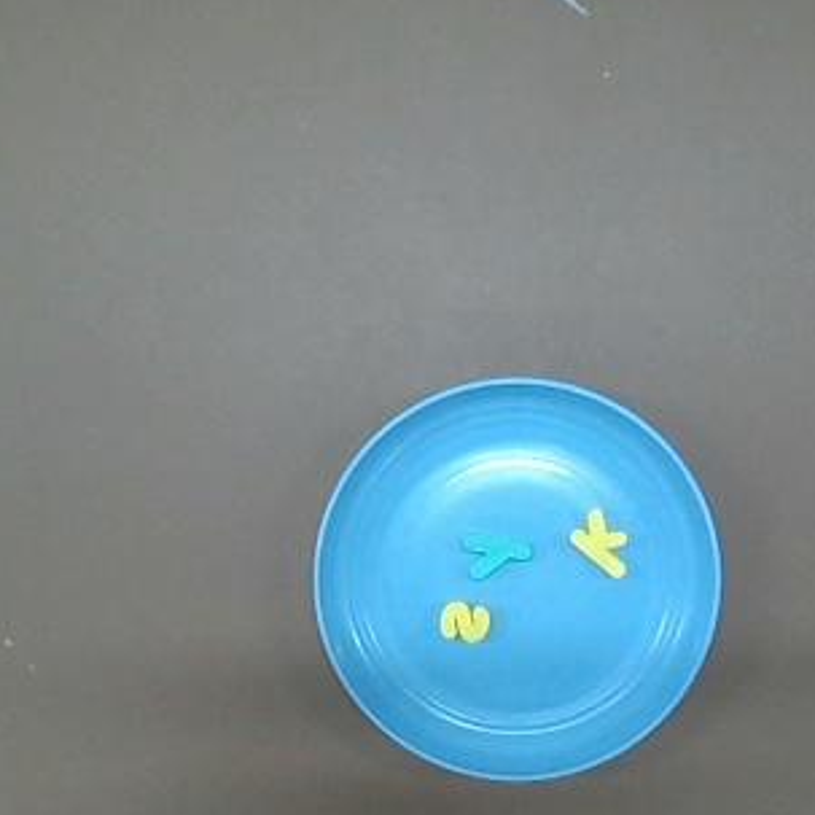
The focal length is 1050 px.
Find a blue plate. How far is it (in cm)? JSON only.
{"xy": [515, 550], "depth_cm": 52.2}
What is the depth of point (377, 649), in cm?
52.3
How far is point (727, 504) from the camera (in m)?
0.526
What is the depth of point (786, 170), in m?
0.510
